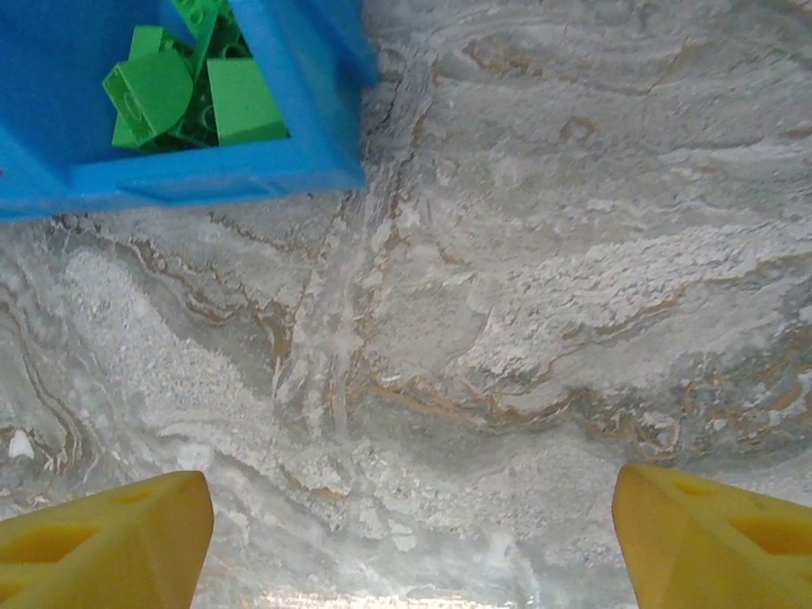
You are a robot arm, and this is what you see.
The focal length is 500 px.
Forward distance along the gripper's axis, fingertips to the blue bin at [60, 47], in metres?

Approximately 0.190 m.

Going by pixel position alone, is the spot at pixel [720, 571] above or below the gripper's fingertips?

The spot at pixel [720, 571] appears below the gripper's fingertips in the 2D image.

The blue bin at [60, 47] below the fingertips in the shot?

No.

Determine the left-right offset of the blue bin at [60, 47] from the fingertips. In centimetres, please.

Maybe 16.2 cm to the left.

